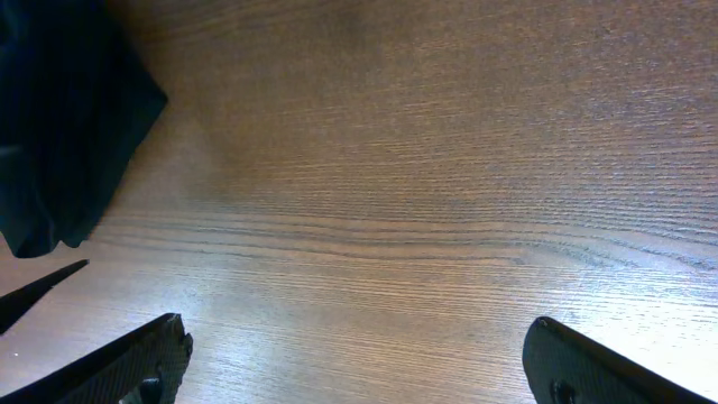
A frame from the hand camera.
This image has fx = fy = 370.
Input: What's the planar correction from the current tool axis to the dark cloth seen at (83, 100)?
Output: About 223 millimetres to the left and 24 millimetres up.
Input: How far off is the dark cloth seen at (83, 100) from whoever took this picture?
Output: Estimated at 293 millimetres.
